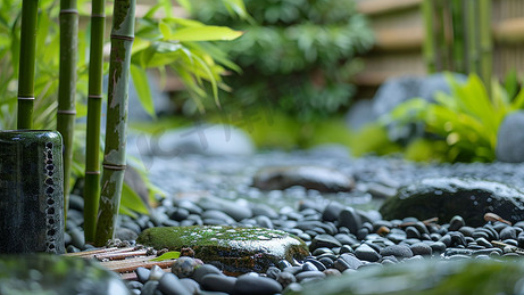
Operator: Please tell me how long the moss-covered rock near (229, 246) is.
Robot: approx. 0.26 m
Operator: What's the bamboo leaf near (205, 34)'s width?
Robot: approx. 0.02 m
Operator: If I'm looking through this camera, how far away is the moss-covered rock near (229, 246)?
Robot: approx. 1.42 m
